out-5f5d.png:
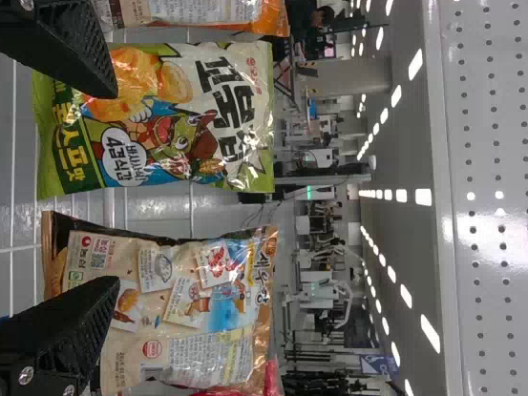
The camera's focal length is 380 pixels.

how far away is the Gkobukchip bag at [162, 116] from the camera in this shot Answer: 0.329 m
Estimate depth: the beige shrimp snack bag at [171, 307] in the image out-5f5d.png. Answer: 0.313 m
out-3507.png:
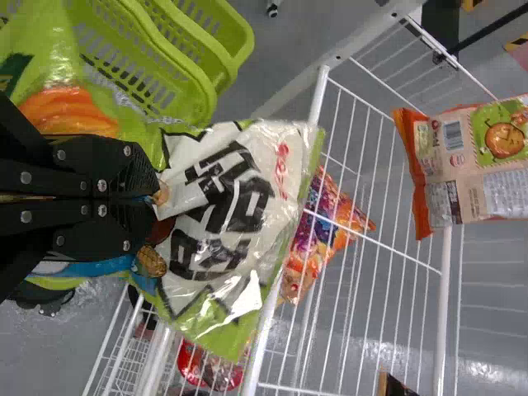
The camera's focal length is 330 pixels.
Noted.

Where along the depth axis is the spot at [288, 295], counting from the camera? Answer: 0.498 m
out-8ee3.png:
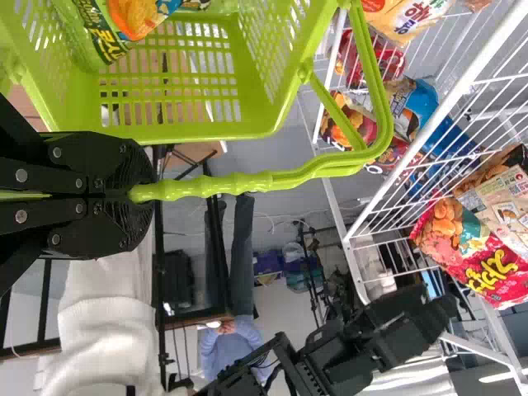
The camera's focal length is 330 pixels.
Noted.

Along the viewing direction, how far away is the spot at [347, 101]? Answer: 0.688 m
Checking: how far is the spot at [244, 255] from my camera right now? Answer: 2.108 m
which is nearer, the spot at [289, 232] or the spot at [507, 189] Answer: the spot at [507, 189]
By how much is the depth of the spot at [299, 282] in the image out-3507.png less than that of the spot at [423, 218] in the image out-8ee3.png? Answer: 0.169 m
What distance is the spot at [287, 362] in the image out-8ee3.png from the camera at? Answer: 0.337 m
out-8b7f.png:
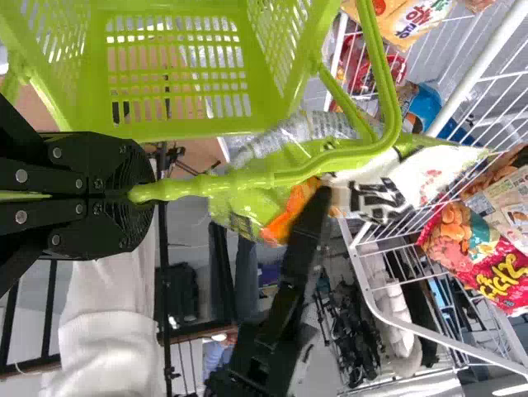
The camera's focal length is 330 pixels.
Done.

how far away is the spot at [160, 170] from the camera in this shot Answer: 1.299 m
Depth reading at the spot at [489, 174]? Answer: 0.476 m
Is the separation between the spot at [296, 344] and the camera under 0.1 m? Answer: no
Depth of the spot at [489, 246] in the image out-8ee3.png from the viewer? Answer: 0.576 m
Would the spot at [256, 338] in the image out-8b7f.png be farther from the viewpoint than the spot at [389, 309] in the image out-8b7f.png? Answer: no
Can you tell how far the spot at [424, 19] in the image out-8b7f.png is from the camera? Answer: 0.467 m
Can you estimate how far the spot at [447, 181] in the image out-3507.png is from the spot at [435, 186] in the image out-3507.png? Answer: 0.015 m
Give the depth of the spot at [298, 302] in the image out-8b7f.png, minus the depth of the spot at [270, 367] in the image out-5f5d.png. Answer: -0.143 m
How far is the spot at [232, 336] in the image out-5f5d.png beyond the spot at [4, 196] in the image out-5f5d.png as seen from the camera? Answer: 0.050 m
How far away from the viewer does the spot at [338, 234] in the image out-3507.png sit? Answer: 0.550 m
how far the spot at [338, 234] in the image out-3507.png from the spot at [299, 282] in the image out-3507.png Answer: 0.110 m
